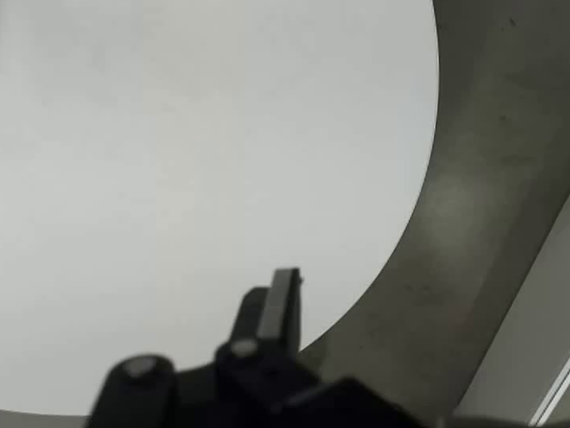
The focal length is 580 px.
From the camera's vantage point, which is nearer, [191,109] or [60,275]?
[191,109]

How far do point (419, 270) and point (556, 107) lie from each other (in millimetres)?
538

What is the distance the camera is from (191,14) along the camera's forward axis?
0.583 m

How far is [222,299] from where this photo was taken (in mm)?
742

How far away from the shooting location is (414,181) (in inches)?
25.28

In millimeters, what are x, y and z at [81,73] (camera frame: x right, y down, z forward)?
(-203, -142, 620)

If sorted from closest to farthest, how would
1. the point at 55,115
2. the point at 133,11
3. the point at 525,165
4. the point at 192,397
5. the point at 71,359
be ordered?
1. the point at 192,397
2. the point at 133,11
3. the point at 55,115
4. the point at 71,359
5. the point at 525,165

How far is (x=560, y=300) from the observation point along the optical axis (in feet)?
4.407

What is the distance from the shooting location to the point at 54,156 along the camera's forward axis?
26.17 inches

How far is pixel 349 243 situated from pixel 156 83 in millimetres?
276

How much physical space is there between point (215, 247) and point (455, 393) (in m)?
1.321

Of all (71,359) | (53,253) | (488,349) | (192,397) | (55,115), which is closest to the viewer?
(192,397)

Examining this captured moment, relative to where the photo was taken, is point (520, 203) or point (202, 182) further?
point (520, 203)

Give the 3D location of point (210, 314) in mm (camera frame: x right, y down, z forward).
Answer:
(-94, 128, 754)

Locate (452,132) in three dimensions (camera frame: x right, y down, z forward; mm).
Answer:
(394, -192, 1340)

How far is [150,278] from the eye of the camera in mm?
734

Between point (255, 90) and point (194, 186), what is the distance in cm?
13.4

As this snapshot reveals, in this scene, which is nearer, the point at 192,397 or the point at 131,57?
the point at 192,397

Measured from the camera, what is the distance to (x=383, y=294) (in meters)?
1.576

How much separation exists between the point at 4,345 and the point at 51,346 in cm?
5.9

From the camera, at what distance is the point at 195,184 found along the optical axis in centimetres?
66.9

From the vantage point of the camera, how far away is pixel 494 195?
4.648ft

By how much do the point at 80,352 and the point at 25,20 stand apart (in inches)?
16.57
